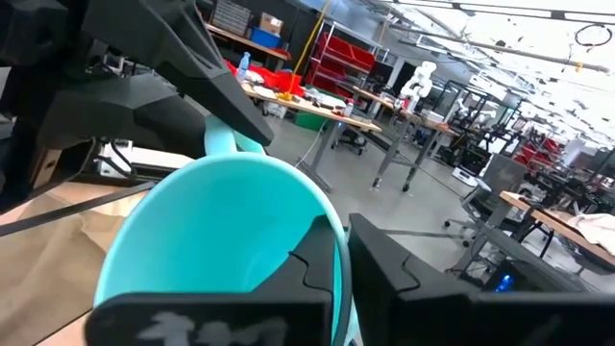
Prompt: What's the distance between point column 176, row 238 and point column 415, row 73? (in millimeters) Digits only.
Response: 3553

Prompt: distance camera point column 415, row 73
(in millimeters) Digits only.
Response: 3289

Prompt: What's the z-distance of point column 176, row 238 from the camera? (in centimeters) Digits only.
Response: 12.4

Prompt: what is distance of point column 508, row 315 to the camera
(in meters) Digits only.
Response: 0.035

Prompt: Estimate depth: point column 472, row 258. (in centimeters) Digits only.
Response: 247.5

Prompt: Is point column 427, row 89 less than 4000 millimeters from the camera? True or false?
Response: true

